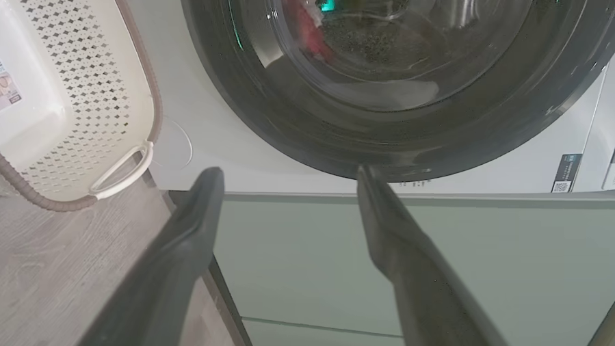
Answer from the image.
distance camera the surface at (529, 329)
Give it in metres. A rough figure will do.
Answer:
0.71m
Which is closest to the camera between the surface at (374, 204) and the surface at (492, 243)?
Answer:
the surface at (374, 204)
depth of the surface at (284, 113)
Give it in metres. A rough figure will do.
Answer:
0.48m
Which is more close to camera, the surface at (399, 232) or the surface at (462, 57)?
Answer:
the surface at (399, 232)
